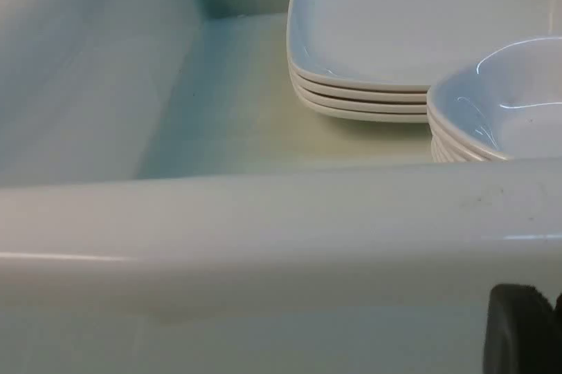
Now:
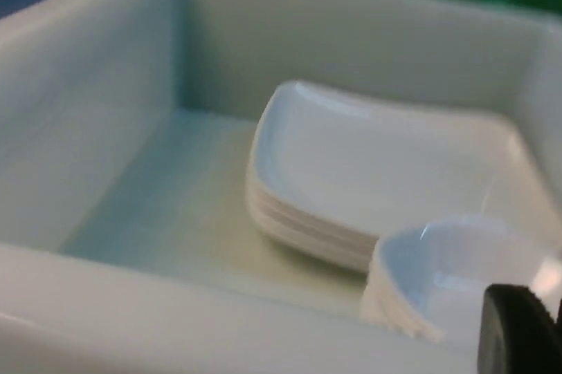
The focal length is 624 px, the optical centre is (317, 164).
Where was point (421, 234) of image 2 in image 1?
[476, 69]
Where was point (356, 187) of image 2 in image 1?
[401, 45]
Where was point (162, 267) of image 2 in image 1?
[230, 174]
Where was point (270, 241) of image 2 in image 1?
[332, 120]
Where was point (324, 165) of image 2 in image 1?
[364, 33]
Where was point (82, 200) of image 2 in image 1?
[138, 131]
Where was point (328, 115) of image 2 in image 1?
out of view
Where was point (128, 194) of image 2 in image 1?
[181, 115]
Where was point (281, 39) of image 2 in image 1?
out of view
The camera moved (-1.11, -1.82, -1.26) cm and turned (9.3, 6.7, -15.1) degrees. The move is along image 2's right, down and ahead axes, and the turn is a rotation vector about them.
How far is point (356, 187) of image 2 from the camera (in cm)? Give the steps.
Same point in image 1: (401, 45)
Lens distortion: small
With the camera's turn undone = (401, 45) rotated by (-9.3, -6.7, 15.1) degrees = (342, 163)
Disparity in y = 163 - 187 = -24 px
Pixels from centre = 163 - 164 = -1 px
Depth = (focal length * move down - pixels from centre * move ahead) / disparity = (624 * (-1.82) - (-1) * (-1.26)) / (-24) = (-1135.68 - 1.26) / (-24) = -1136.94 / (-24) = 47.4 cm
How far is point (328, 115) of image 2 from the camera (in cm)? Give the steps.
Same point in image 1: out of view, so can't triangulate
Depth by eye ≈ 58.1 cm
